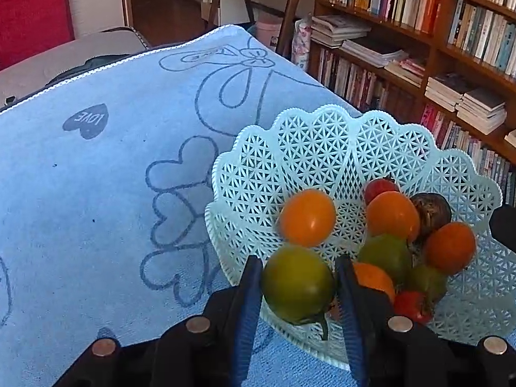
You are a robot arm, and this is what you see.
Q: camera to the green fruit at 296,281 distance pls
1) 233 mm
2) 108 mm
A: 2
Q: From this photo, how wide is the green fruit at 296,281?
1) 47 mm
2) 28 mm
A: 2
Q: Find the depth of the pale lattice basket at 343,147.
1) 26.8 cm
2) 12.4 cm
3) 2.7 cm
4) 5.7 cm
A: 1
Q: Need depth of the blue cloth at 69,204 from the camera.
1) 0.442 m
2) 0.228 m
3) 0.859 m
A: 2
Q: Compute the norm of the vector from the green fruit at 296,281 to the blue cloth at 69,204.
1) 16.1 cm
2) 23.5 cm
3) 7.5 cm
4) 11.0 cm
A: 2
